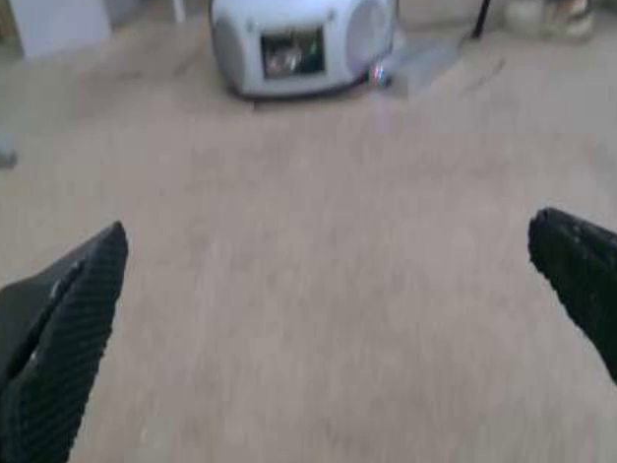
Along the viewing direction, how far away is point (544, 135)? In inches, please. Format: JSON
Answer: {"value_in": 37.4}
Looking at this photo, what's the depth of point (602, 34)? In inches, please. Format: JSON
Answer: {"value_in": 50.0}
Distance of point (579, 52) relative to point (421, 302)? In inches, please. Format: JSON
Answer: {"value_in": 33.6}
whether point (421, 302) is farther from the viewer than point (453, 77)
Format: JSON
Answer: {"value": false}
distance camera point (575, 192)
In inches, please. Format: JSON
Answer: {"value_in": 31.8}
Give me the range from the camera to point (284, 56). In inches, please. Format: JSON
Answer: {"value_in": 44.7}
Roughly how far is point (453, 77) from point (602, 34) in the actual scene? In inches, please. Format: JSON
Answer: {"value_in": 17.4}
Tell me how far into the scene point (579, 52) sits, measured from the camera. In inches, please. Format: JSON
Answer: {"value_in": 47.5}
